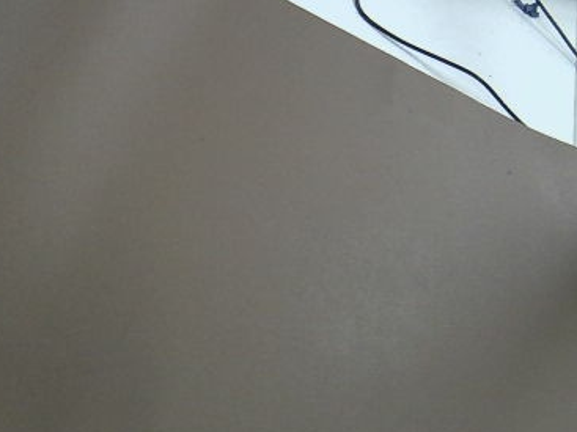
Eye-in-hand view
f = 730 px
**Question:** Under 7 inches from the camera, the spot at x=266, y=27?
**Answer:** No.

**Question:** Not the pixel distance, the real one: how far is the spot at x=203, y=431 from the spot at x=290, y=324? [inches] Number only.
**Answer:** 2.3

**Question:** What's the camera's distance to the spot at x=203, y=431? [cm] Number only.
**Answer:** 26.0

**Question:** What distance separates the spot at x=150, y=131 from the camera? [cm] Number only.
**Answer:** 31.9

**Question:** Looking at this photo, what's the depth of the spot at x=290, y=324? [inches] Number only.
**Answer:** 11.7

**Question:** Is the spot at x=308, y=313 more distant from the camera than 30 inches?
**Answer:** No.

